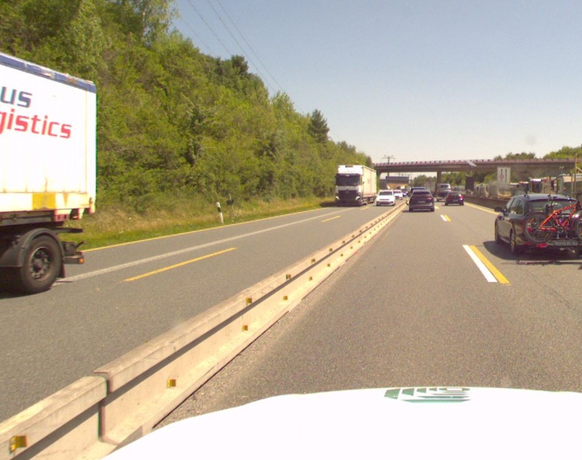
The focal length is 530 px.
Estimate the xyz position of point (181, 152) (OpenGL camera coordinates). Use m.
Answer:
(-5.61, 4.28, -31.13)

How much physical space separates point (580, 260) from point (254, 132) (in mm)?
42013

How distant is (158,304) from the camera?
787cm

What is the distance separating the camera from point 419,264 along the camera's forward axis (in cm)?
1060

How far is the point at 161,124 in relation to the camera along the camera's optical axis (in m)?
28.5

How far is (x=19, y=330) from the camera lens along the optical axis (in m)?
6.86

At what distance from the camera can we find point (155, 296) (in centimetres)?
858

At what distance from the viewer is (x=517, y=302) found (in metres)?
6.68

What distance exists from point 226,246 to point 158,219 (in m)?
10.2

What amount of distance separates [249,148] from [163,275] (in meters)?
34.4

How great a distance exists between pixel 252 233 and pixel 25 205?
11.9 meters

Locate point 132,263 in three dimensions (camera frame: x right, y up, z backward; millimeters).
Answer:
(-3177, -668, -12637)

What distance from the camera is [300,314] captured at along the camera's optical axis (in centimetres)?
673

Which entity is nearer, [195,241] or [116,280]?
[116,280]

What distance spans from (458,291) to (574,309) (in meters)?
1.85

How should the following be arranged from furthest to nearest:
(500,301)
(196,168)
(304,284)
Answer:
1. (196,168)
2. (304,284)
3. (500,301)

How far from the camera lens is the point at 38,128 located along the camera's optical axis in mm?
8979

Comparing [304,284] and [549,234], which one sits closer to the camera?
[304,284]

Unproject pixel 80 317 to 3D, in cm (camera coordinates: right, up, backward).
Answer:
(-241, -102, -736)

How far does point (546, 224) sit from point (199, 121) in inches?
1007

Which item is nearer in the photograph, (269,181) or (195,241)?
(195,241)

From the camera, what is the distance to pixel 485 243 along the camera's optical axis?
1440 centimetres

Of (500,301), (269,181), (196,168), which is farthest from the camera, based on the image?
(269,181)
